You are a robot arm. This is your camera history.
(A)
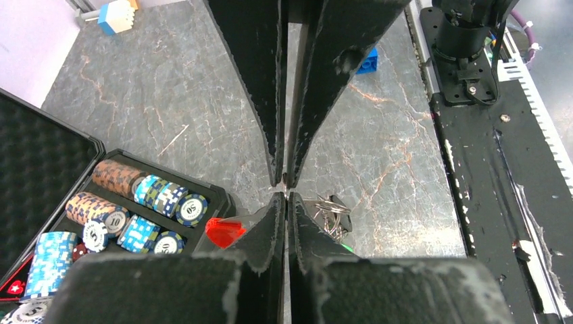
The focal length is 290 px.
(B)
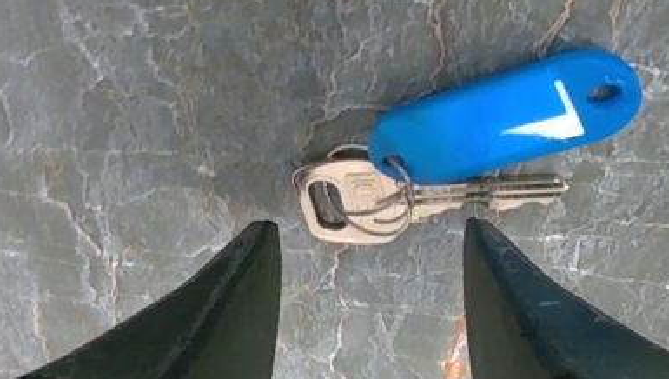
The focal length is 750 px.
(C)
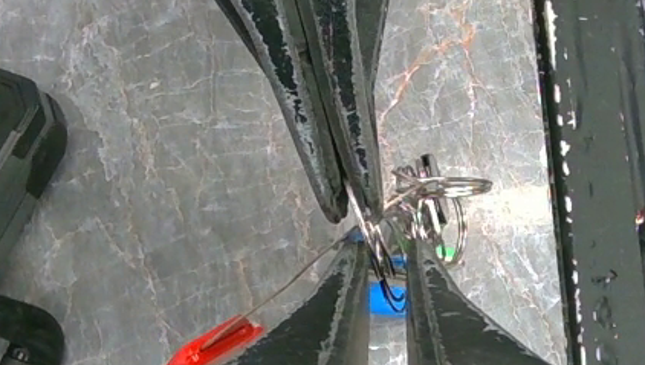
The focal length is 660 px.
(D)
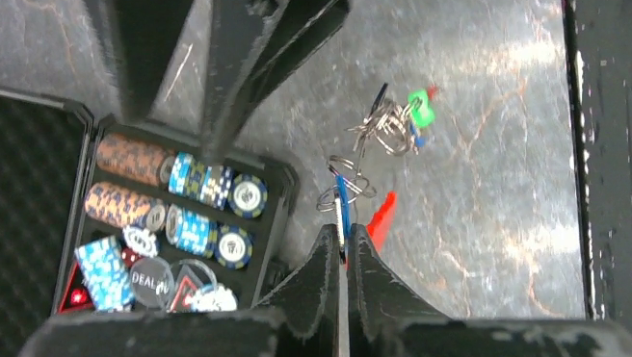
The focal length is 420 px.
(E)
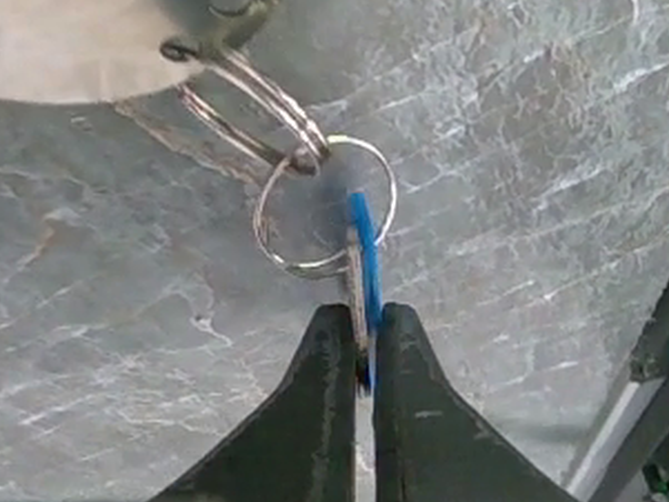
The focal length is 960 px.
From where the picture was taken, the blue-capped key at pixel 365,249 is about 0.152 meters away.
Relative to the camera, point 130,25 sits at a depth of 0.103 meters.
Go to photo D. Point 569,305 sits 0.386 meters from the camera.
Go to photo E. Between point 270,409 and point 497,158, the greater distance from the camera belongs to point 497,158.
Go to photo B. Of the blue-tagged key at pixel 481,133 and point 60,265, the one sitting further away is point 60,265.
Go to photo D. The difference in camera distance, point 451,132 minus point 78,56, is -0.094 meters.
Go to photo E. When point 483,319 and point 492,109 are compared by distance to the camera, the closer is point 492,109.
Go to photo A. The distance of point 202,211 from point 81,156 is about 0.218 meters.
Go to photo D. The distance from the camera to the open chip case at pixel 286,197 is 0.390 meters.
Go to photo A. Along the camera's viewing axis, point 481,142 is 0.369 meters out.
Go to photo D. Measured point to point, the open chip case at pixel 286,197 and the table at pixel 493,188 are 0.200 meters apart.
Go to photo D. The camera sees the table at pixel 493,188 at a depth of 0.393 meters.
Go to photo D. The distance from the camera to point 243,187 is 0.403 meters.
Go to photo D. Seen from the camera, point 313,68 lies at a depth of 0.425 meters.
